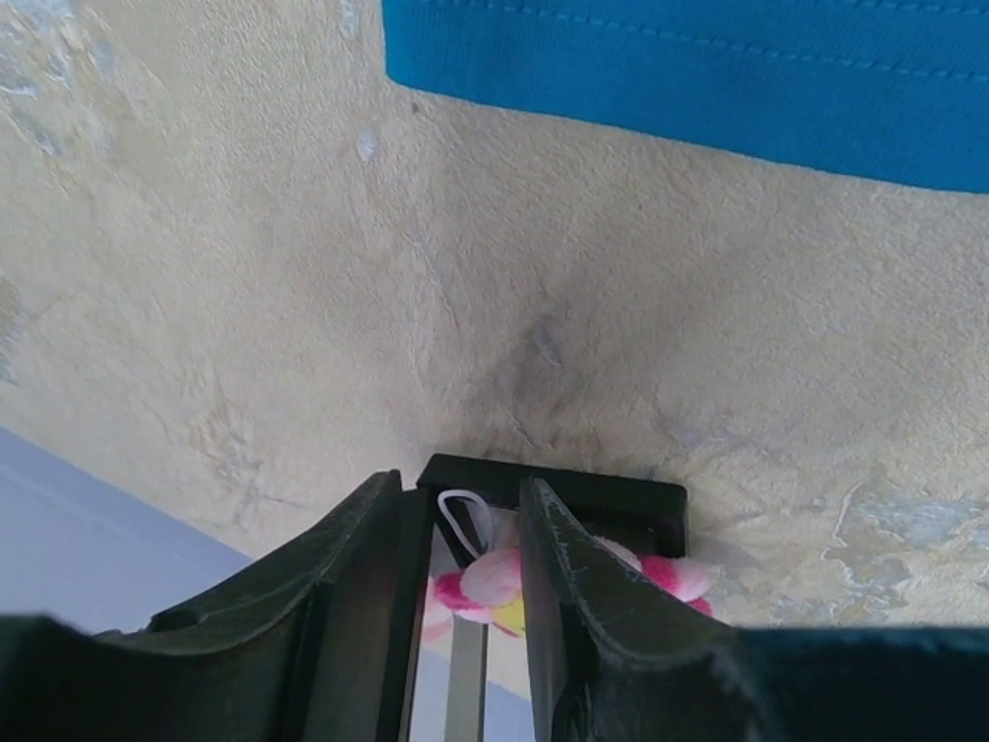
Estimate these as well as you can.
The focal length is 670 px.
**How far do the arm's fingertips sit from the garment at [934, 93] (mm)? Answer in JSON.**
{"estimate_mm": 108}

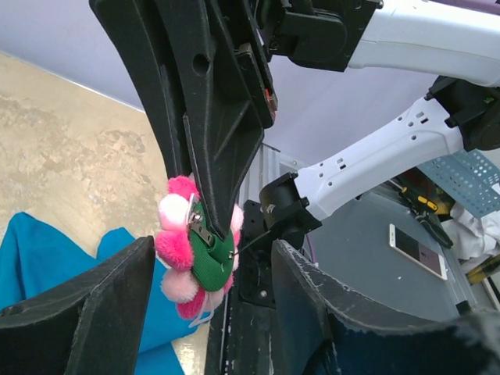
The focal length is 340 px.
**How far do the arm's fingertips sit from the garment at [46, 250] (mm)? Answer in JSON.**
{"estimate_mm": 266}

